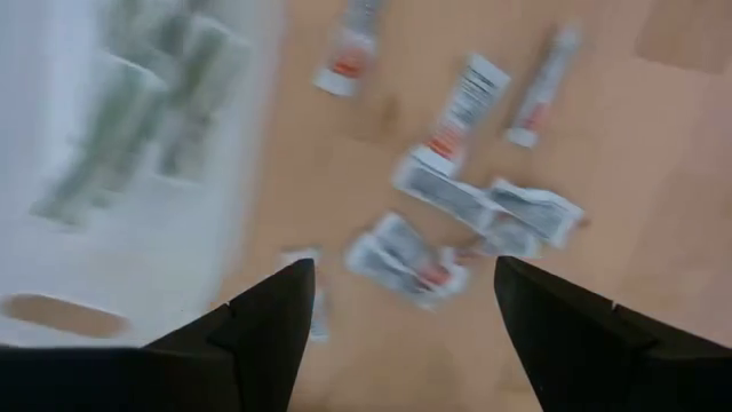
The Euclidean distance from the gripper fingertips to the packets at 469,200 is 0.118 meters.
